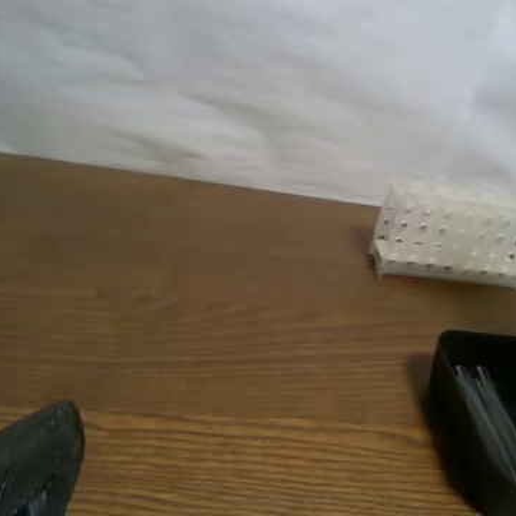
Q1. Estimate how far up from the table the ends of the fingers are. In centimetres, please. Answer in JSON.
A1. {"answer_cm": 16.8}

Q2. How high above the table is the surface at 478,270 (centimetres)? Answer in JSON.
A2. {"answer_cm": 2.0}

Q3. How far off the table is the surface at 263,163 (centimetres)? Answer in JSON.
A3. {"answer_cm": 3.6}

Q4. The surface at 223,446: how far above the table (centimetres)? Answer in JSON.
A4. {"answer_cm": 0.0}

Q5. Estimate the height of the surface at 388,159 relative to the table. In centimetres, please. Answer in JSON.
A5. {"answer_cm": 6.9}

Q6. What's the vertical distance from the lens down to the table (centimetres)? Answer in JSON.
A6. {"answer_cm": 24.7}

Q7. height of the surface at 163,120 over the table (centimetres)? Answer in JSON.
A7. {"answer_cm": 7.1}

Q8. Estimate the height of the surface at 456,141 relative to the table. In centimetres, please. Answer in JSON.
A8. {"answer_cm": 10.9}

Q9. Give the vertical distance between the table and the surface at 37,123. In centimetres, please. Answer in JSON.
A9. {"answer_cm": 4.1}

